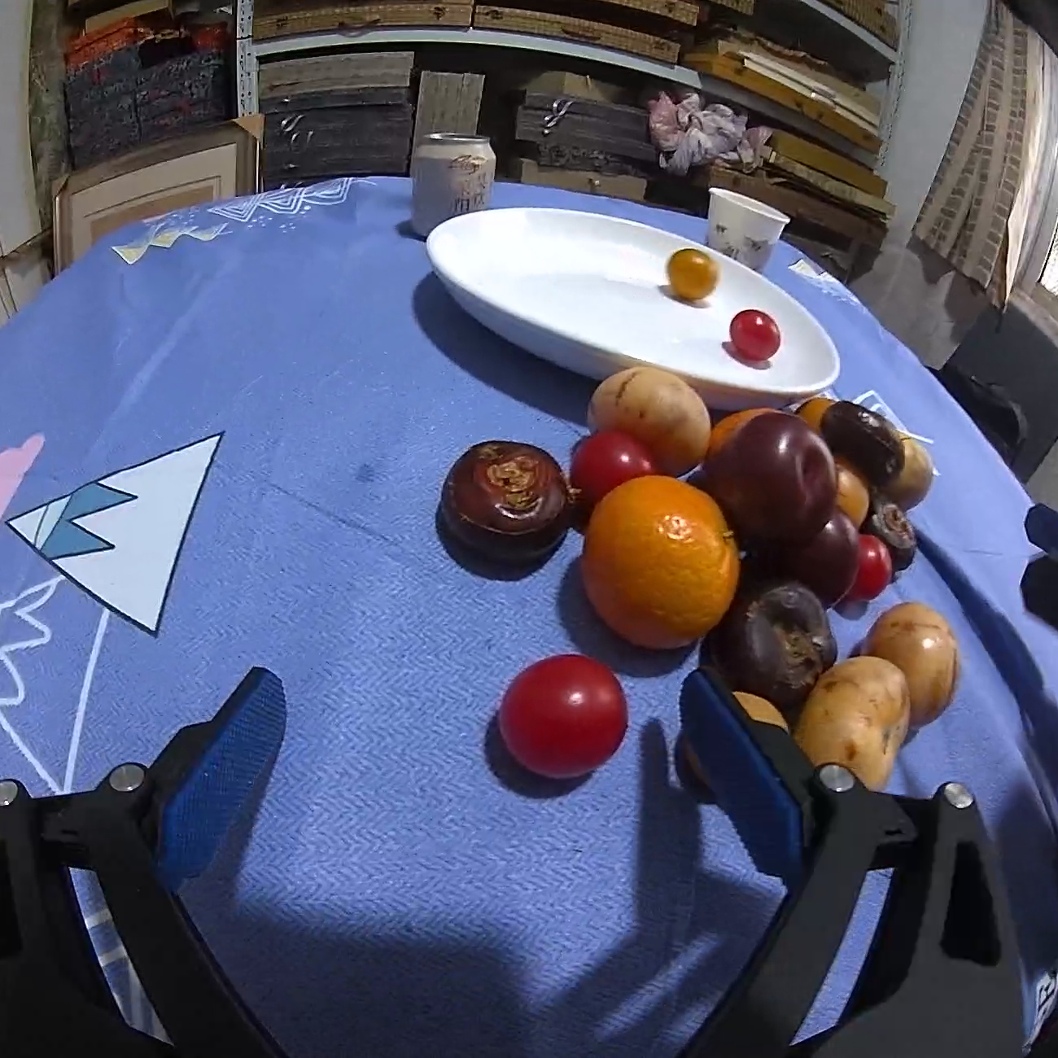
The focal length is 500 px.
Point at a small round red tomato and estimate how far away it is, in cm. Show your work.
Location: (561, 714)
Edges: (504, 747), (622, 688)
Apparent span = sqrt((622 - 504)**2 + (747 - 688)**2) = 132 px
True span ~ 2.9 cm
Distance from the camera = focal length * true span / apparent span = 500 * 2.9 / 132 = 11.0 cm
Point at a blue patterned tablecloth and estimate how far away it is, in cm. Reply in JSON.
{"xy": [294, 424], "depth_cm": 19.1}
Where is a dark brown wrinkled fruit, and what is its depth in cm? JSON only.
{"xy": [504, 498], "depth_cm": 14.6}
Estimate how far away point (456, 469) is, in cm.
15.6
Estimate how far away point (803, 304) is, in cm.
37.3
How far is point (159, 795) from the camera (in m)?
0.06
